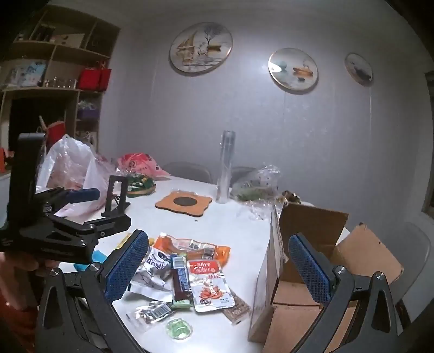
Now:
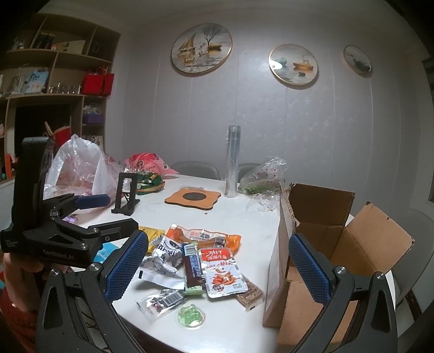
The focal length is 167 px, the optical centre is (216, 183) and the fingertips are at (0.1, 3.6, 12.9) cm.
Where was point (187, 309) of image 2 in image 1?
[174, 322]
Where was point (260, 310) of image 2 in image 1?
[246, 325]
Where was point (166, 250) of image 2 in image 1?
[154, 263]
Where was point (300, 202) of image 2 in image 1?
[291, 224]
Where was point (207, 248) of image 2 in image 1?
[196, 260]
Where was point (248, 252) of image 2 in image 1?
[237, 264]
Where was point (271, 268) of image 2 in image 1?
[258, 282]
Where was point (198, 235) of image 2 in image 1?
[187, 246]
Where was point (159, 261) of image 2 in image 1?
[148, 274]
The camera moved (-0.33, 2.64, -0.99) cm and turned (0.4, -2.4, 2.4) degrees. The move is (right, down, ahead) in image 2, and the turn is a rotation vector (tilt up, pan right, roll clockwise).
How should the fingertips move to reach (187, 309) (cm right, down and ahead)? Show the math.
In image 1: (174, 322)
Lens distortion: too large to triangulate
Depth ≈ 18.4 cm
Right of the camera ≈ -4.2 cm
Down from the camera ≈ 17.7 cm
Offset = (right, down, depth) - fingertips = (-4.2, 17.7, 18.4) - (0.1, 3.6, 12.9) = (-4.3, 14.1, 5.5) cm
Between the fingers? no
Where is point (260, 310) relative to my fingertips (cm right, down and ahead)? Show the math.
In image 1: (246, 325)
Lens distortion: too large to triangulate
Depth ≈ 18.5 cm
Right of the camera ≈ 6.4 cm
Down from the camera ≈ 18.5 cm
Offset = (right, down, depth) - fingertips = (6.4, 18.5, 18.5) - (0.1, 3.6, 12.9) = (6.3, 14.9, 5.6) cm
Between the fingers? no
